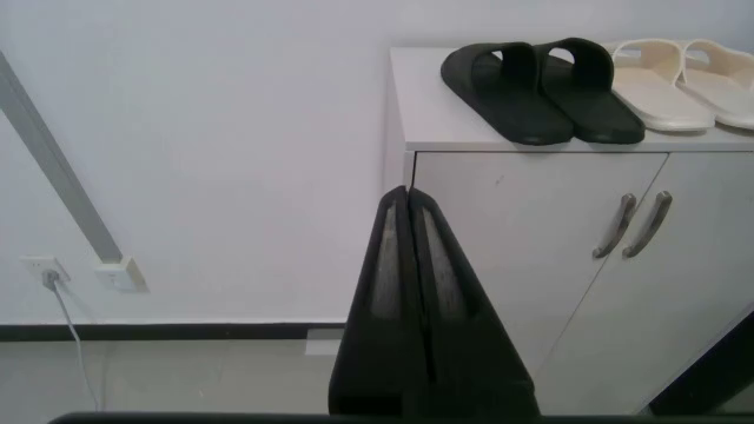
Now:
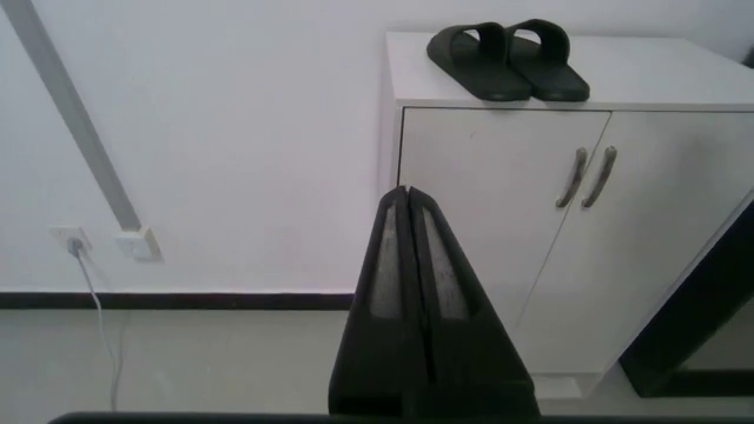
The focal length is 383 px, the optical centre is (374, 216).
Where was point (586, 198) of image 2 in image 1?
[629, 247]
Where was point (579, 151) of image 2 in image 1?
[625, 197]
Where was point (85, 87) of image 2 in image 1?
[49, 110]
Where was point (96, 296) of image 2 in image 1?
[73, 328]
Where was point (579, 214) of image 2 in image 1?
[618, 265]
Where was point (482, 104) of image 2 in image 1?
[512, 147]
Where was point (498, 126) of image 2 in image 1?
[531, 171]
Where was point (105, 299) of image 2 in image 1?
[84, 331]
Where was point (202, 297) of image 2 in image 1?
[191, 328]
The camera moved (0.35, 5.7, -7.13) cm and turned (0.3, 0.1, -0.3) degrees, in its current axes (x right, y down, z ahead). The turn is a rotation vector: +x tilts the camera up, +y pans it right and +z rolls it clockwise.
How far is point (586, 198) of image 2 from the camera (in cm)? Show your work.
Same point in image 1: (629, 247)
Lens distortion: small
Without the rotation = (629, 247) rotated by (-0.3, -0.1, 0.3) degrees = (628, 250)
Disparity in y = 250 - 198 = 52 px
Pixels from centre = 250 - 216 = 34 px
Depth = (focal length · move down - pixels from centre · move ahead) / disparity = (383 · 5.7 - 34 · (-7.13)) / 52 = (2183.1 - (-242.42)) / 52 = 2425.52 / 52 = 46.6 cm
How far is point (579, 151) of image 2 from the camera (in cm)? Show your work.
Same point in image 1: (625, 197)
Lens distortion: small
Without the rotation = (625, 197) rotated by (-0.3, -0.1, 0.3) degrees = (624, 200)
Disparity in y = 200 - 151 = 49 px
Pixels from centre = 200 - 216 = -16 px
Depth = (focal length · move down - pixels from centre · move ahead) / disparity = (383 · 5.7 - (-16) · (-7.13)) / 49 = (2183.1 - 114.08) / 49 = 2069.02 / 49 = 42.2 cm
